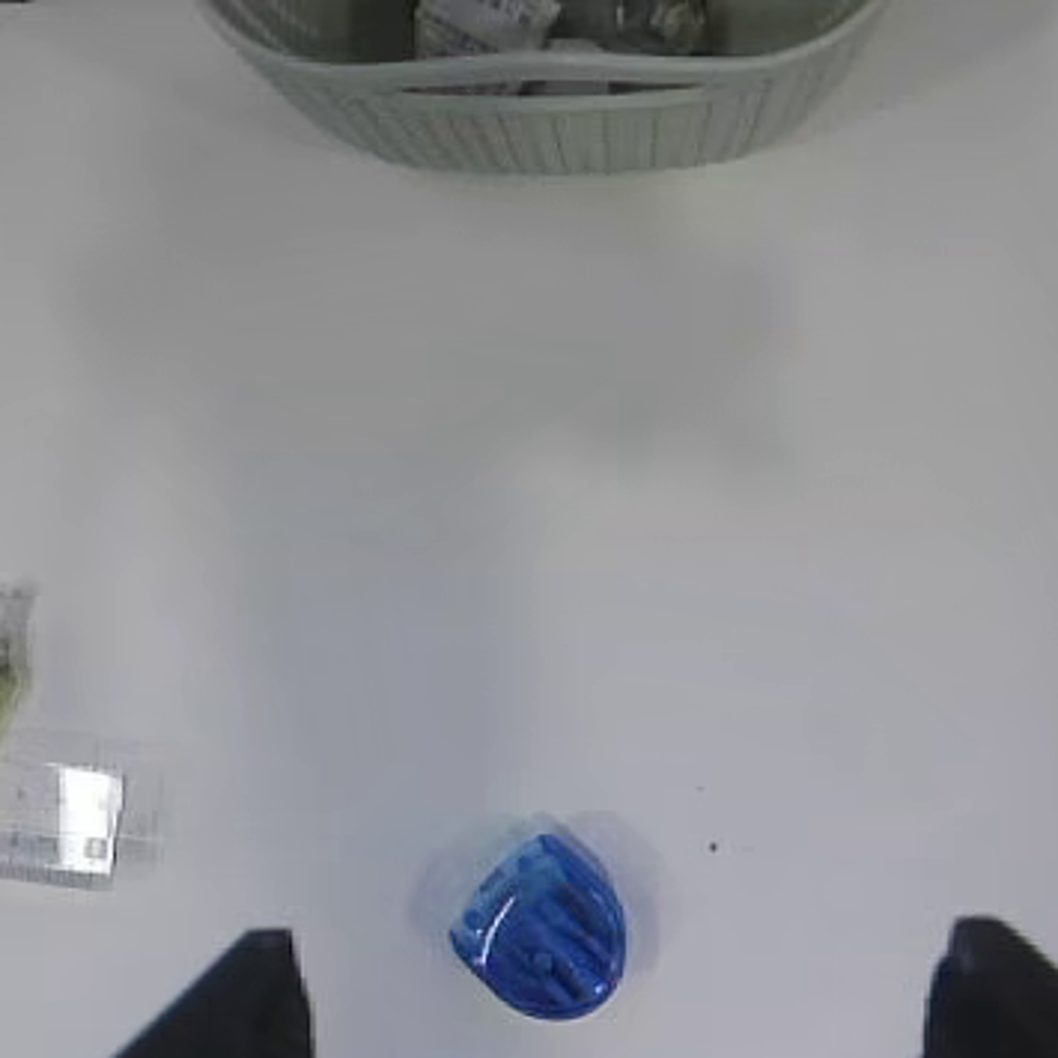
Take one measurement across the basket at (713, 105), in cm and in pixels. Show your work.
Real size ≈ 11.3 cm
Edges: (278, 87), (830, 87)
Size in the image = 830 − 278 = 552 px
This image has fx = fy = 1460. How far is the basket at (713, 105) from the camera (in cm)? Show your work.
Depth = focal length × real size ÷ size in the image = 1460 × 11.3 ÷ 552 = 29.9 cm
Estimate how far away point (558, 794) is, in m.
0.369
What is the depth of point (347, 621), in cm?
37.1
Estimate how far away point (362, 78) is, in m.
0.283
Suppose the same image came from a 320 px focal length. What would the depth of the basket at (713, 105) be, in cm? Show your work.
Depth = focal length × real size ÷ size in the image = 320 × 11.3 ÷ 552 = 6.6 cm
